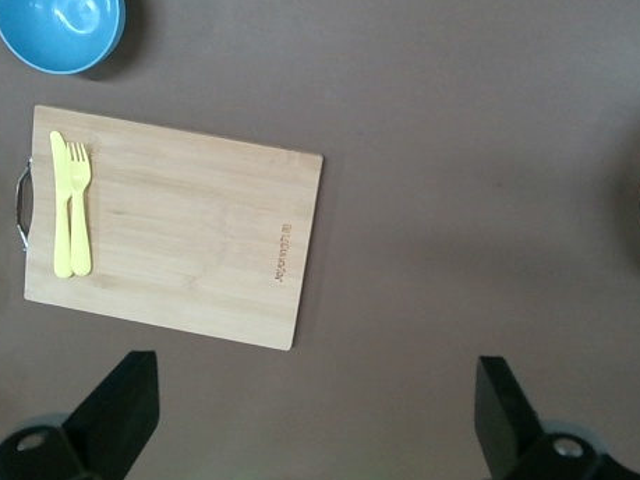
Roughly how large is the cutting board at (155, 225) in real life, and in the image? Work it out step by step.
Physical size ≈ 32.5 cm
Edge pixels: (34, 203), (307, 253)
Size in pixels = √((307 − 34)² + (253 − 203)²) = 278 px
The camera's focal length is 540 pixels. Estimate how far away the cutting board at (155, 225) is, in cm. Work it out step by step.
Depth = focal length × physical size / size in pixels = 540 × 32.5 / 278 = 63.1 cm
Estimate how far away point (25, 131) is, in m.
0.620
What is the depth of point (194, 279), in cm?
63.5
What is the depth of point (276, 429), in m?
0.678
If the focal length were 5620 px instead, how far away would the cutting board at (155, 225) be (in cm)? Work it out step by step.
Depth = focal length × physical size / size in pixels = 5620 × 32.5 / 278 = 657.0 cm
